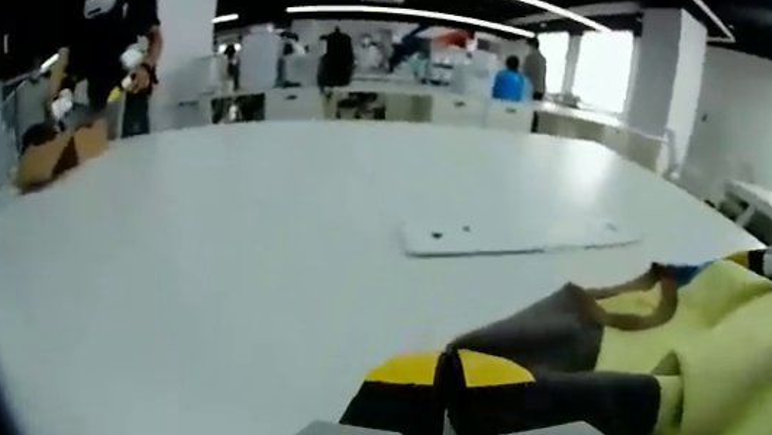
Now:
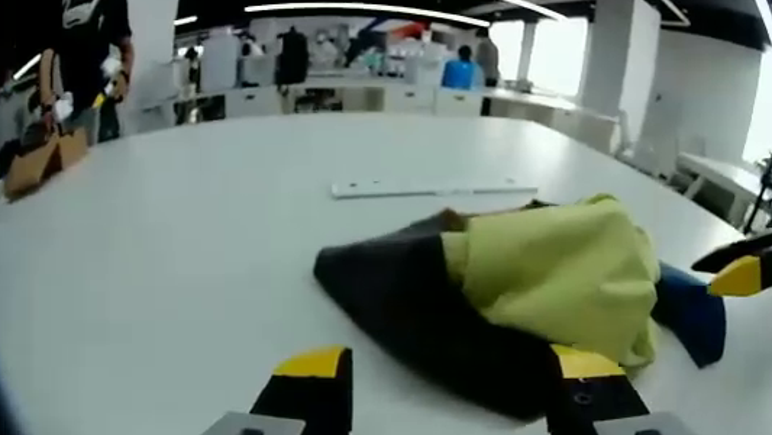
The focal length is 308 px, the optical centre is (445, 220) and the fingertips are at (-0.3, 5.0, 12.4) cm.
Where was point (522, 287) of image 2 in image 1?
out of view
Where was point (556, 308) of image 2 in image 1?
out of view
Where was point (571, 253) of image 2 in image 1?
[766, 385]
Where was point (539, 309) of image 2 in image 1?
out of view
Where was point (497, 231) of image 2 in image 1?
[709, 372]
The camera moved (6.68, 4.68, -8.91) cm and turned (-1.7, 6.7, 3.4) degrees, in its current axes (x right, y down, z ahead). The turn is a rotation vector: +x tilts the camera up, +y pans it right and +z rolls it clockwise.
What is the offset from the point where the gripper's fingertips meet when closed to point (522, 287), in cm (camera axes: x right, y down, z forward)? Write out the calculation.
In image 1: out of view, so can't triangulate
Depth by eye ≈ 16.7 cm
Right of the camera ≈ 4.3 cm
Down from the camera ≈ 3.8 cm
Offset = (right, down, depth) - fingertips = (4.3, 3.8, 16.7) - (-0.3, 5.0, 12.4) = (4.6, -1.2, 4.3) cm
Would the fingertips close on that exact spot? no
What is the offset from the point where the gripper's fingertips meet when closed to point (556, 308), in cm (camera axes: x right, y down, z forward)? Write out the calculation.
In image 1: out of view, so can't triangulate
Depth by eye ≈ 15.2 cm
Right of the camera ≈ 5.9 cm
Down from the camera ≈ 4.6 cm
Offset = (right, down, depth) - fingertips = (5.9, 4.6, 15.2) - (-0.3, 5.0, 12.4) = (6.2, -0.4, 2.8) cm
Would the fingertips close on that exact spot? no
